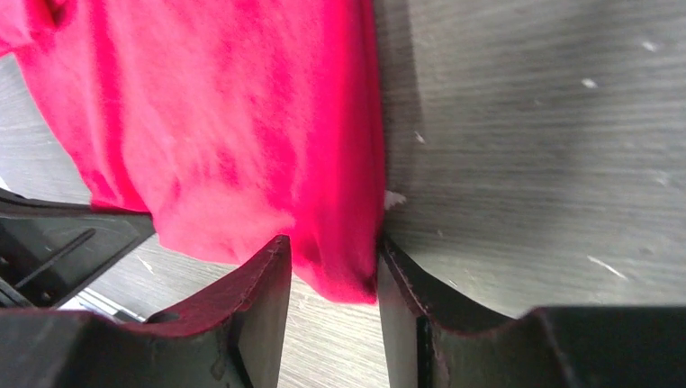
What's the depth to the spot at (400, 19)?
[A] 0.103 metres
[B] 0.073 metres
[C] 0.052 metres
A
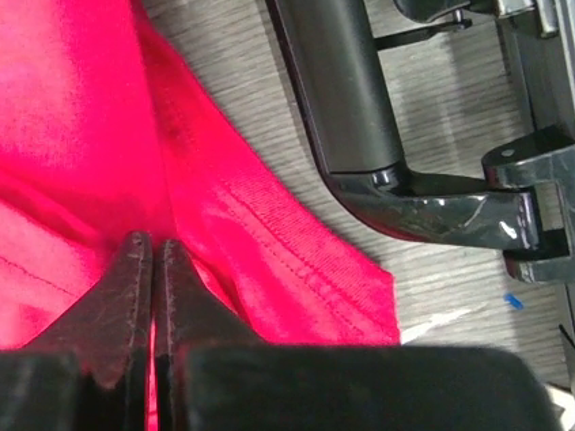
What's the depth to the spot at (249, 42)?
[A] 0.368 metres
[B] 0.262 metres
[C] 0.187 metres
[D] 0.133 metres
C
